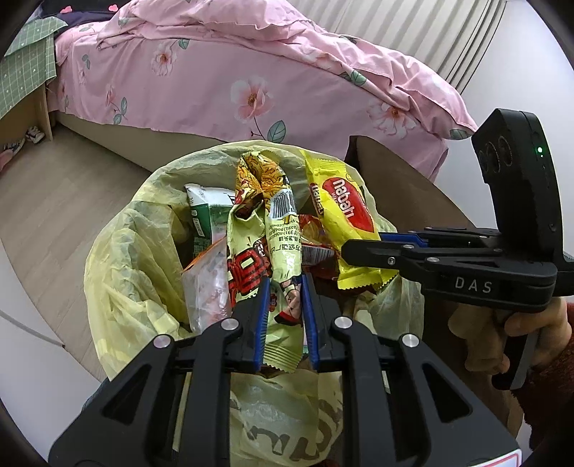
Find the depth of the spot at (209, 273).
I'd say 0.135 meters.

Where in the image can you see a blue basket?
I can't find the blue basket in this picture.

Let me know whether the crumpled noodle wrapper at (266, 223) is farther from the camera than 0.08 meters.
Yes.

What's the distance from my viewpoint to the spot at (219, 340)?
It's roughly 0.067 meters from the lens.

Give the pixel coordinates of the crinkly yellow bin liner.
(118, 259)

